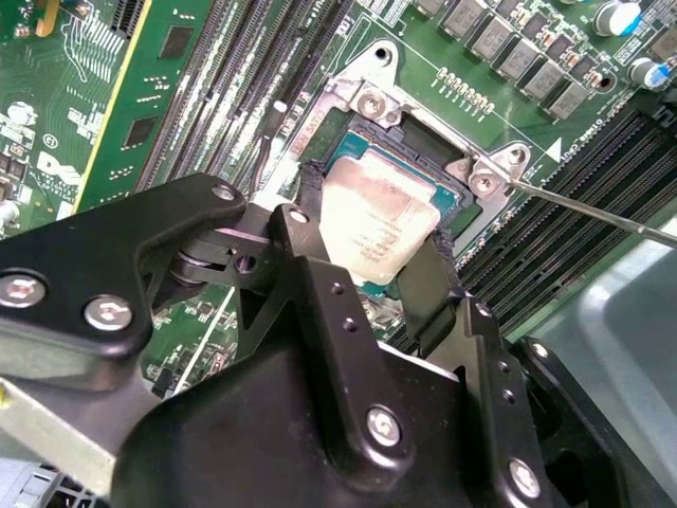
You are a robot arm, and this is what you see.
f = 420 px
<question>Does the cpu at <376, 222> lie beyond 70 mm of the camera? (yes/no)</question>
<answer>yes</answer>
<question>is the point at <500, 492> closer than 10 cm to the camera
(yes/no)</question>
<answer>yes</answer>
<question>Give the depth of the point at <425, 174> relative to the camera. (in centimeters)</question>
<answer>14.3 cm</answer>
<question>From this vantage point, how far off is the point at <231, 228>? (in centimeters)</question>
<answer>10.3 cm</answer>
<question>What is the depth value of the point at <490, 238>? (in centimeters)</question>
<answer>15.9 cm</answer>
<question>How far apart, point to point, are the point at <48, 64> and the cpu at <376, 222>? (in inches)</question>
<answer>4.7 in</answer>
